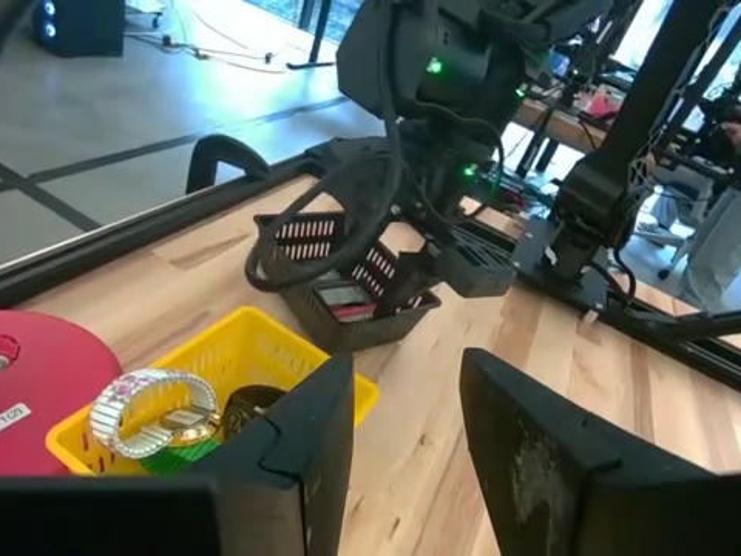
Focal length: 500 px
If the camera turned toward the metal-banded wristwatch and badly overshot, from which edge of the view would the metal-banded wristwatch leave, right or left?
Answer: right
In the camera's view, which direction should the gripper travel to get farther from the metal-banded wristwatch, left or right?
Answer: right
